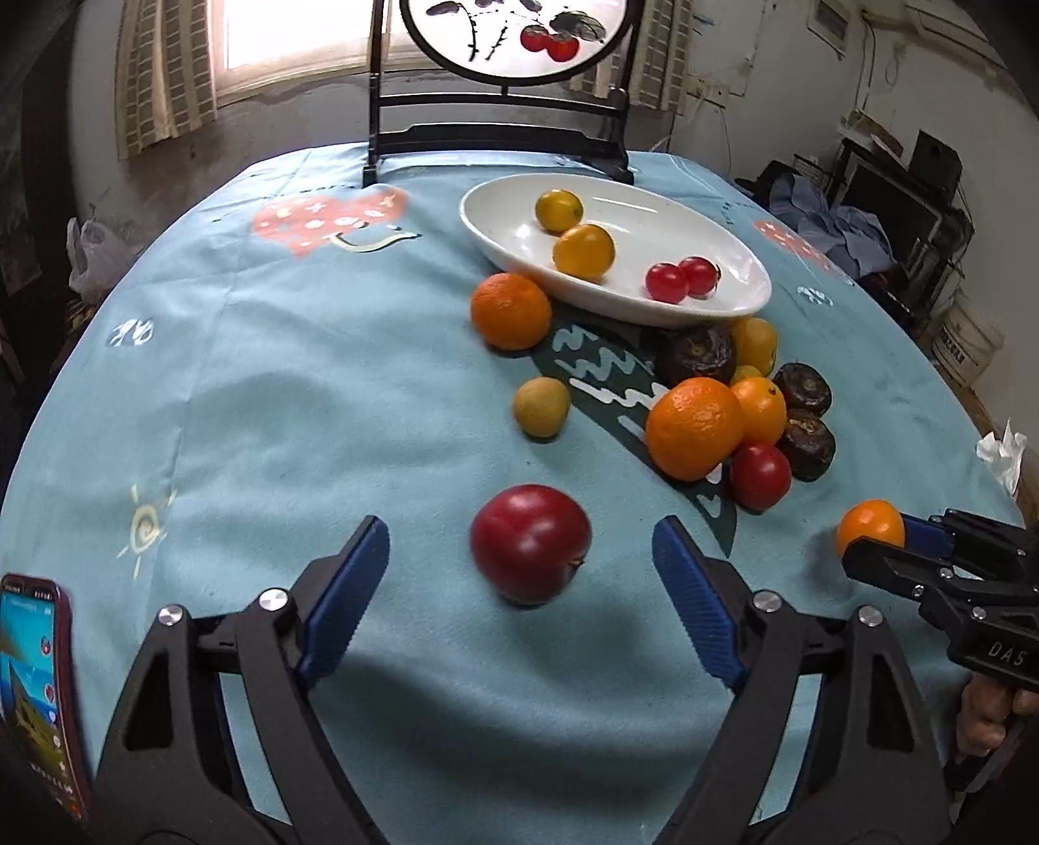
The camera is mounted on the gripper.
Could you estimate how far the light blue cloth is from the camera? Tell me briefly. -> Maybe 6.8 inches.
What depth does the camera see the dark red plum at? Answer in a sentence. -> It's 4.4 inches away.
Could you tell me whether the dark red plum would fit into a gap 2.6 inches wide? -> yes
